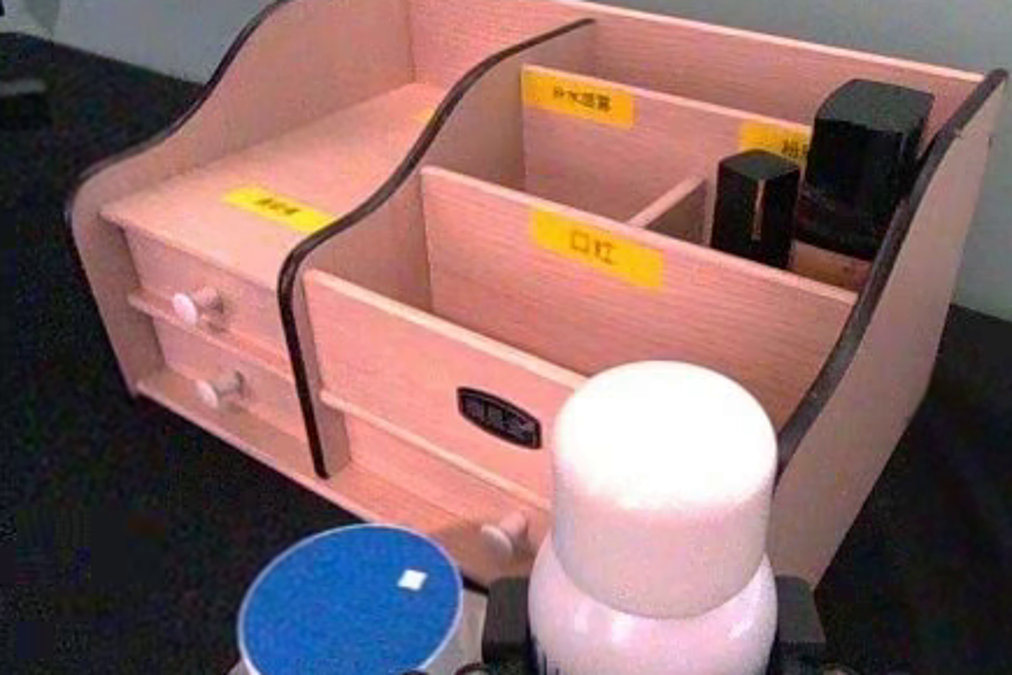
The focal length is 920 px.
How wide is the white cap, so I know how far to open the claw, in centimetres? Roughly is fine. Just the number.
3
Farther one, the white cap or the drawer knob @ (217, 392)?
drawer knob
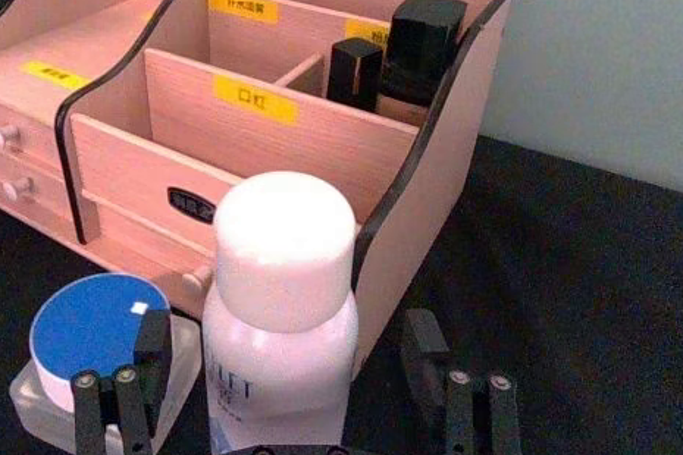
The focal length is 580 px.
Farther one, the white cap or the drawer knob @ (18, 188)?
drawer knob
